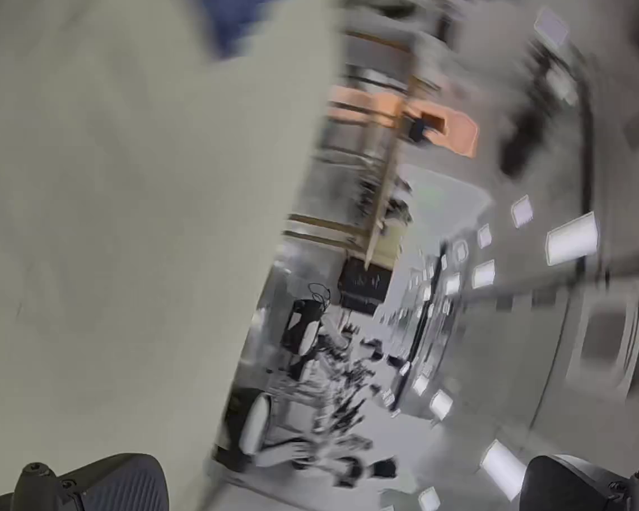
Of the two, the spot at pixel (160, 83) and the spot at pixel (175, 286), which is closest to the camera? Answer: The spot at pixel (160, 83).
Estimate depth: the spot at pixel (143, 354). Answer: 463 millimetres.
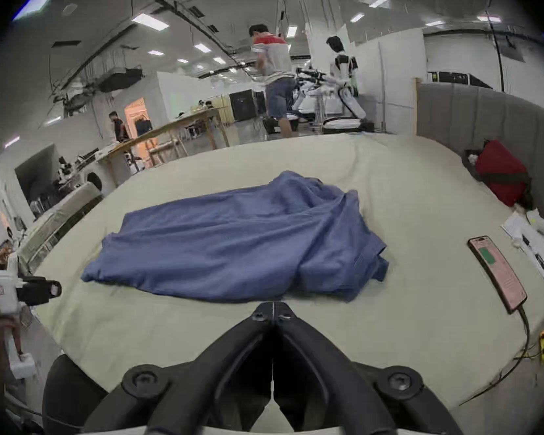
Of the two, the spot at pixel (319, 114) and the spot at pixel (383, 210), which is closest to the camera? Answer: The spot at pixel (383, 210).
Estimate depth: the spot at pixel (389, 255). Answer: 239 millimetres.
